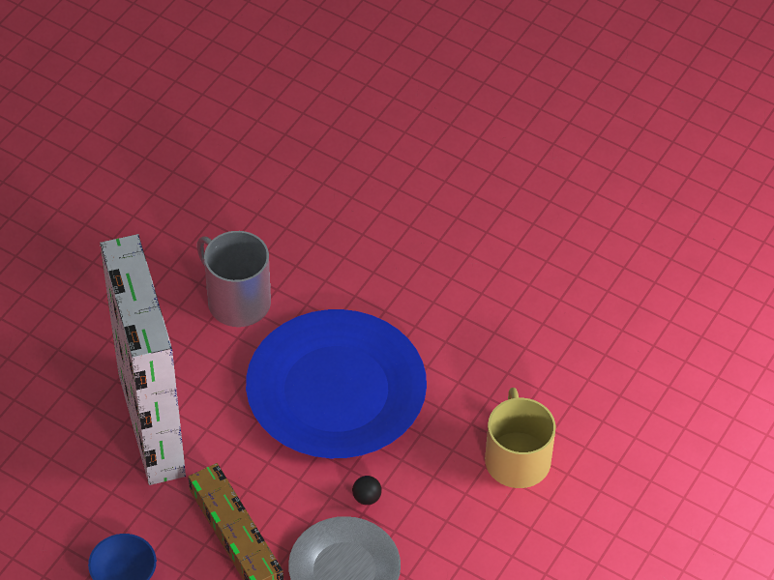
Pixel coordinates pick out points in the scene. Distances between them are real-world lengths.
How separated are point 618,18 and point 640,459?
0.83 meters

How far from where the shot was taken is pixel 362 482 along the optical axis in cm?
300.0

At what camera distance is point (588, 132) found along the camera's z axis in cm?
343.0

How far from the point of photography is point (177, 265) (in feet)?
10.71

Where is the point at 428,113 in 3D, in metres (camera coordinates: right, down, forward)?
(0.063, -0.272, 3.448)

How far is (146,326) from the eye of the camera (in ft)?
9.27

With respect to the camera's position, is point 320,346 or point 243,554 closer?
point 243,554

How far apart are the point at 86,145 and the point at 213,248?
1.157ft

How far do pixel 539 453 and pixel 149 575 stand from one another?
54.1 centimetres

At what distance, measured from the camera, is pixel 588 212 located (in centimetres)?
333.6

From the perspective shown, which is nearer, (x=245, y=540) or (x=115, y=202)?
(x=245, y=540)

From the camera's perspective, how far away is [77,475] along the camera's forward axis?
3.05 metres

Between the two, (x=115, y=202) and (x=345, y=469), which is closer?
(x=345, y=469)

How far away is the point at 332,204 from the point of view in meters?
3.34

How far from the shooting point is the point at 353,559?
297.0cm

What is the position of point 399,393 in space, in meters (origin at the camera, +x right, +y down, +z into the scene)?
(0.017, 0.145, 3.124)

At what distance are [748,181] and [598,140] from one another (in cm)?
23.6
